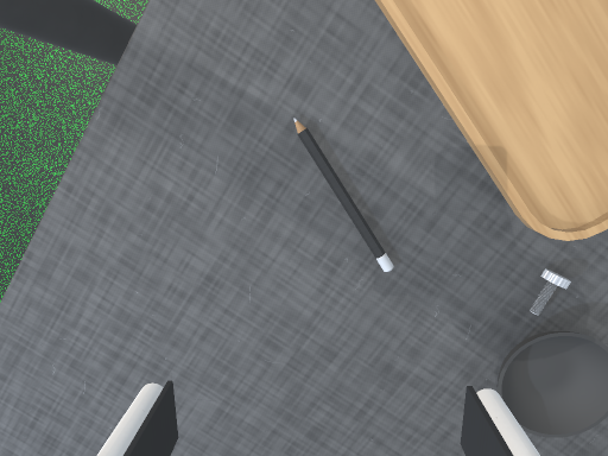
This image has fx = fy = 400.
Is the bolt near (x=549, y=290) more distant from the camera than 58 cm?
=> Nope.
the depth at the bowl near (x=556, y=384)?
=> It's roughly 33.5 cm from the lens.
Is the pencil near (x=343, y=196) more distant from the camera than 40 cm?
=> Nope.
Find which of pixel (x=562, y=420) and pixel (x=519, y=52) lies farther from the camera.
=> It would be pixel (x=562, y=420).
